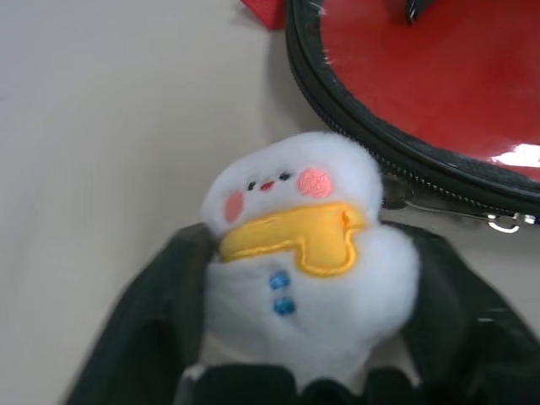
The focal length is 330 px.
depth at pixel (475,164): 90 mm.
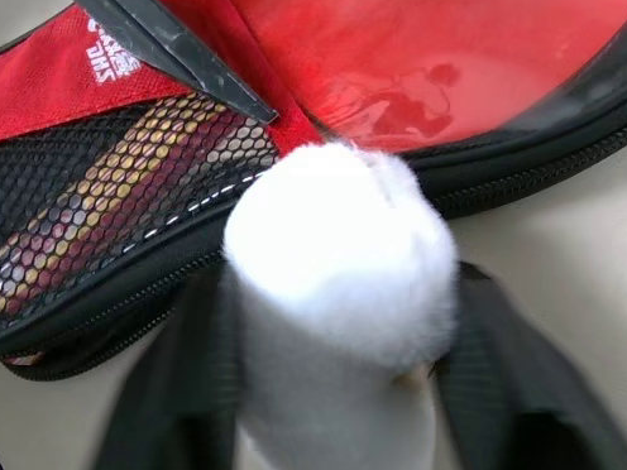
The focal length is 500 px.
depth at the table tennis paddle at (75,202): 136 mm.
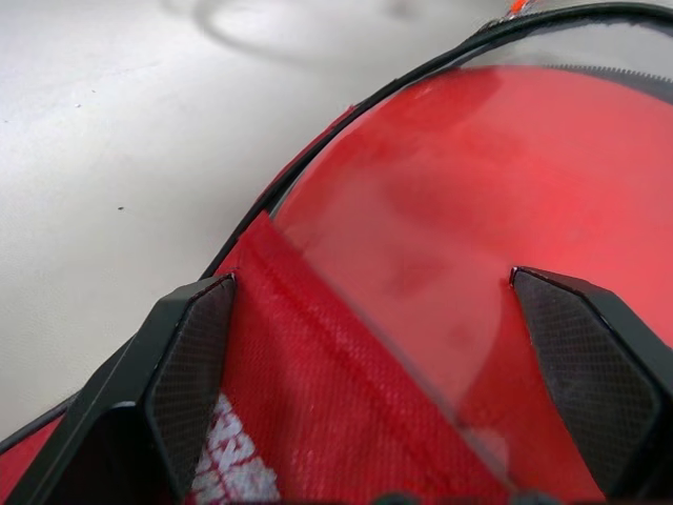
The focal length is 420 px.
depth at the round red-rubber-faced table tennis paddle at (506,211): 111 mm.
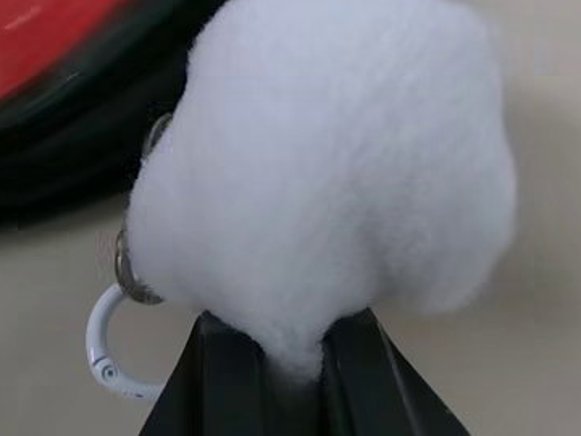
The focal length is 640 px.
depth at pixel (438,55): 76 mm.
